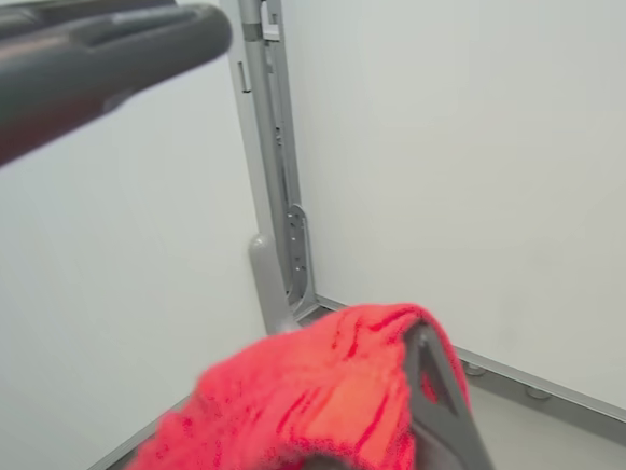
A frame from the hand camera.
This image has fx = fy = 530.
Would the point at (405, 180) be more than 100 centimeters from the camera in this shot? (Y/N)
N
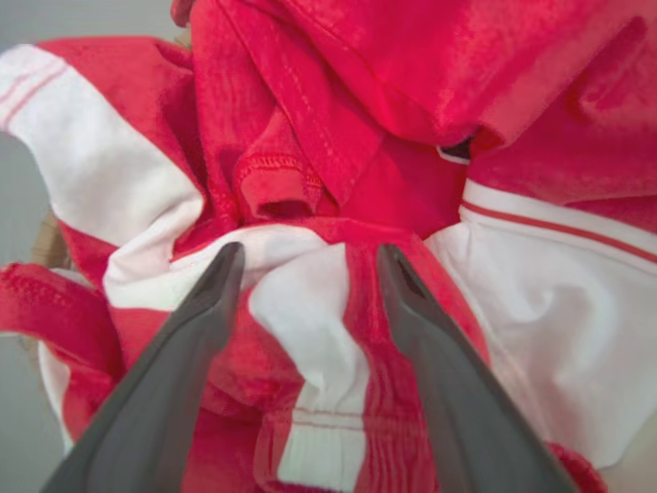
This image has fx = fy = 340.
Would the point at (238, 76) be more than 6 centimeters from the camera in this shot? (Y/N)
Y
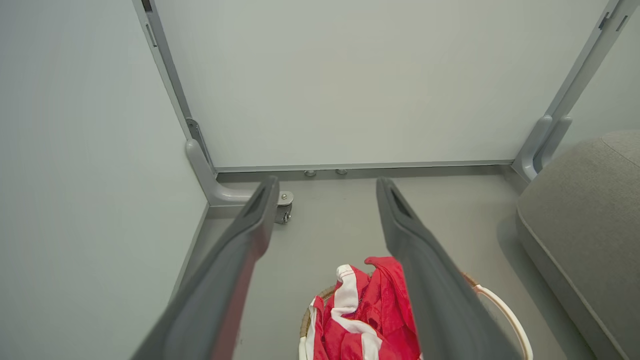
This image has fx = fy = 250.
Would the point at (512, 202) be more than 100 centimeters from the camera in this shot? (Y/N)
N
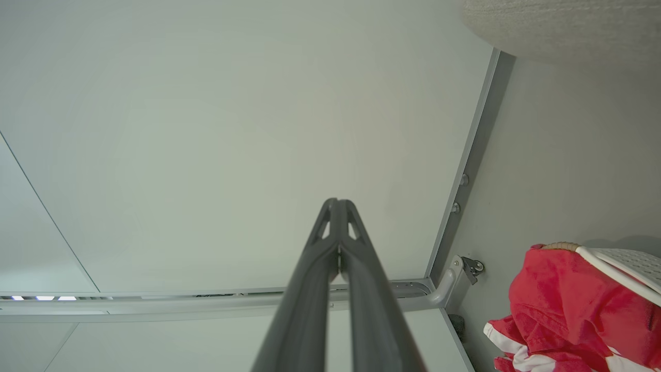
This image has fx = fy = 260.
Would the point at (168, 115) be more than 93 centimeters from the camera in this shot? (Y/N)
N
